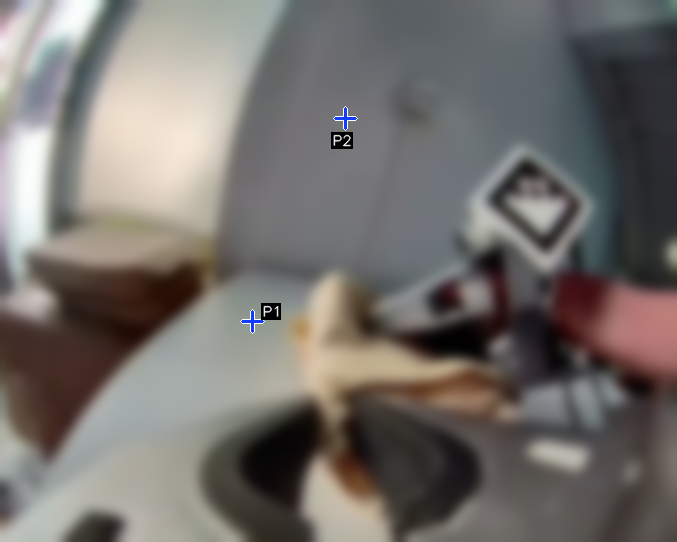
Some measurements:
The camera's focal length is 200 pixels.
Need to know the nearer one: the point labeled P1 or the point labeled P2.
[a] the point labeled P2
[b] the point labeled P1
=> [b] the point labeled P1
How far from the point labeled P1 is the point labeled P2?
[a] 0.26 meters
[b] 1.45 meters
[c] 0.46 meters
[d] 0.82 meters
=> [c] 0.46 meters
